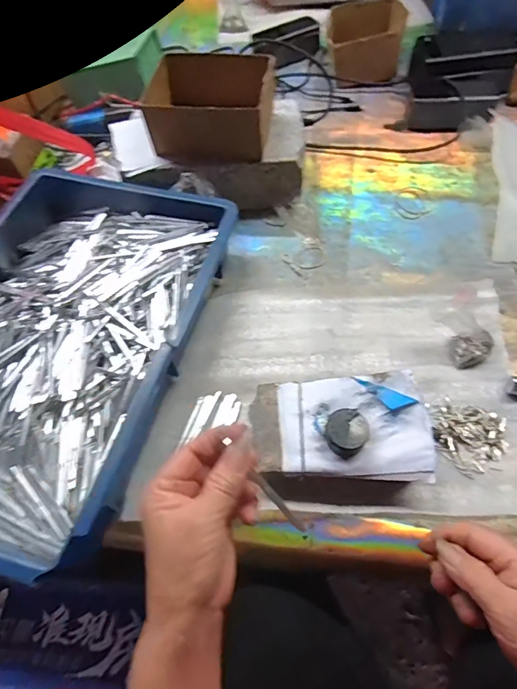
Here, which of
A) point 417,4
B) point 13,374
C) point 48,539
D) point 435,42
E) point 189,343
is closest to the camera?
point 48,539

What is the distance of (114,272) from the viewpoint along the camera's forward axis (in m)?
0.491

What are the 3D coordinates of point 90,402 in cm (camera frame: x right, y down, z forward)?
(-17.2, 5.9, 42.9)

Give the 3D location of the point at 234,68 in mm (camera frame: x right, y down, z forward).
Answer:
(-31, -353, 535)

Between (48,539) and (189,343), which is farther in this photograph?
(189,343)

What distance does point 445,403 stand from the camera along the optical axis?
0.442m

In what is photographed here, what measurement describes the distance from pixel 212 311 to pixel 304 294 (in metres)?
0.115

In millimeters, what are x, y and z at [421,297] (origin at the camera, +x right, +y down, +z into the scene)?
(201, -58, 516)

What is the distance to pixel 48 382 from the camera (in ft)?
1.375

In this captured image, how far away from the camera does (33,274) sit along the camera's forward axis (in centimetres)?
49.6

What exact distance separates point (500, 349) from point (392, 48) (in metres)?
0.543

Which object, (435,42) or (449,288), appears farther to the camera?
(435,42)

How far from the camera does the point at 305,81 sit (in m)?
0.742

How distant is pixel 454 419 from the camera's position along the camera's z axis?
0.432 metres

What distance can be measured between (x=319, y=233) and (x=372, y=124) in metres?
0.254

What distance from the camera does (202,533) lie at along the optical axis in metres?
0.243

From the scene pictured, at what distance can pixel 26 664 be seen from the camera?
558 mm

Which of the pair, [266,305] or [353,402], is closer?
[353,402]

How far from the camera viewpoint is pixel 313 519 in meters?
0.393

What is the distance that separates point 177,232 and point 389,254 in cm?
27.7

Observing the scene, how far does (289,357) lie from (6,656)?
0.559m

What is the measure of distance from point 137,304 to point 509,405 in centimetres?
41.4

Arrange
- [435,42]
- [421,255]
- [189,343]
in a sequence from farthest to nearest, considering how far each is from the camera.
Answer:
1. [435,42]
2. [421,255]
3. [189,343]
